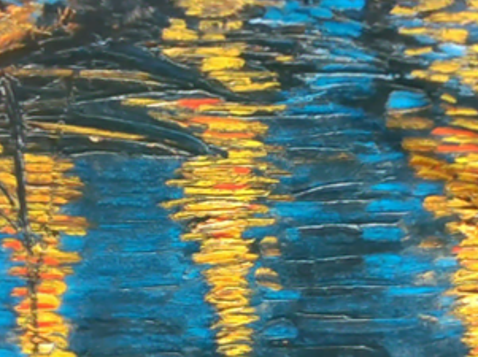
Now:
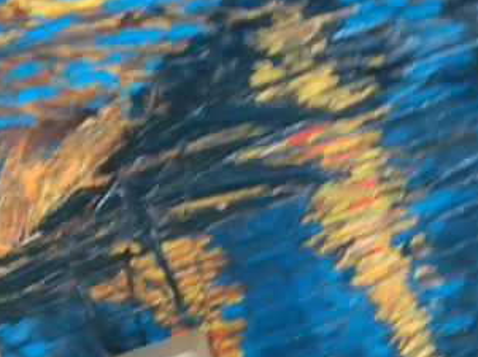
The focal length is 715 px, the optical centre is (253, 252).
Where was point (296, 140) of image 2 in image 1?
[187, 104]
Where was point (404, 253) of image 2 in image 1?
[252, 247]
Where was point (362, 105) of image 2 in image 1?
[259, 96]
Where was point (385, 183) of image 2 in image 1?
[257, 175]
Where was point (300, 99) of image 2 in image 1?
[204, 67]
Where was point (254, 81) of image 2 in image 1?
[165, 35]
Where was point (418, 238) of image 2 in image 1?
[270, 239]
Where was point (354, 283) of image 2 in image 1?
[195, 258]
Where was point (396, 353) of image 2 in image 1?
[213, 339]
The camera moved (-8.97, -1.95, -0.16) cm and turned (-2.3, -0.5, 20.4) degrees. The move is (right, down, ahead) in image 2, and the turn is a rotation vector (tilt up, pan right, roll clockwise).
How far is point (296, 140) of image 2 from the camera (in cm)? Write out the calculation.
In image 1: (187, 104)
Lens distortion: small
Corrected for the turn = (187, 104) rotated by (2.3, 0.5, -20.4) degrees = (140, 106)
Shift in x = 140 - 296 = -156 px
Pixels from centre = 140 - 253 = -113 px
Depth = (focal length · move right - pixels from centre · move ahead) / shift = (715 · (-8.97) - (-113) · (-0.16)) / (-156) = (-6413.55 - 18.08) / (-156) = -6431.63 / (-156) = 41.2 cm
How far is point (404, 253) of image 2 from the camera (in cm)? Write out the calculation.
In image 1: (252, 247)
Lens distortion: small
Corrected for the turn = (252, 247) rotated by (2.3, 0.5, -20.4) degrees = (251, 218)
Shift in x = 251 - 404 = -153 px
Pixels from centre = 251 - 253 = -2 px
Depth = (focal length · move right - pixels from centre · move ahead) / shift = (715 · (-8.97) - (-2) · (-0.16)) / (-153) = (-6413.55 - 0.32) / (-153) = -6413.87 / (-153) = 41.9 cm
